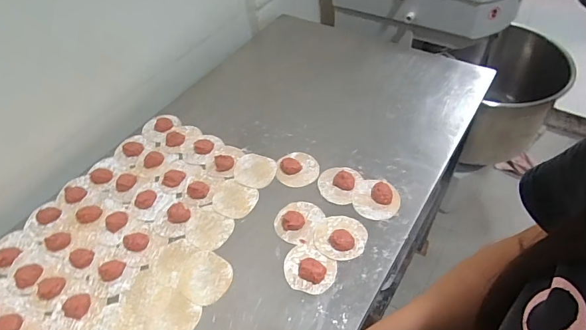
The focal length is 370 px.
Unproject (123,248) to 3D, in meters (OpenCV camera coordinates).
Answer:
(-0.282, 0.139, 0.620)

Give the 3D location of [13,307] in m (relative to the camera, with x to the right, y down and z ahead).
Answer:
(-0.428, 0.217, 0.570)

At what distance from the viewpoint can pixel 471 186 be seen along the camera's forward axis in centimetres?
138.2

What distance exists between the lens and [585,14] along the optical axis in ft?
6.827

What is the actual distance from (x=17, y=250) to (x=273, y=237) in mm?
436

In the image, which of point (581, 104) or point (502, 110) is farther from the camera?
point (581, 104)

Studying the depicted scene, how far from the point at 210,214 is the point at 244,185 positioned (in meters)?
0.082

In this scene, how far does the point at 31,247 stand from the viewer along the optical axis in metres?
0.640

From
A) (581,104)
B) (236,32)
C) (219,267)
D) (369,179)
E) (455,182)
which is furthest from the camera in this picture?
(581,104)

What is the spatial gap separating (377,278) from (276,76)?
57.0 cm

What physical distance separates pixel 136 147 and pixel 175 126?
90 millimetres

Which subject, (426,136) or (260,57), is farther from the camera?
(260,57)

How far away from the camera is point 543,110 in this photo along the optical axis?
1.095m

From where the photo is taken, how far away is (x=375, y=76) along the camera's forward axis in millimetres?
914

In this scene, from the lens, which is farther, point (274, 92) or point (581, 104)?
point (581, 104)

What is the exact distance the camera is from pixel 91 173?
72.7 centimetres

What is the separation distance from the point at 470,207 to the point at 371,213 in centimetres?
106.1

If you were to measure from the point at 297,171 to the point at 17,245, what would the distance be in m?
0.503

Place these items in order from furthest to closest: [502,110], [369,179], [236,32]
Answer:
1. [236,32]
2. [502,110]
3. [369,179]

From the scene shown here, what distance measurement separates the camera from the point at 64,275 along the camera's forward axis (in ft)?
1.960

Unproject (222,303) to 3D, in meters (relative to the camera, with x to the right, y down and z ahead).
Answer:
(-0.104, 0.205, 0.551)

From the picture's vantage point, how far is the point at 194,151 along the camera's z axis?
2.460ft

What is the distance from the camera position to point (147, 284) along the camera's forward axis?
578 mm
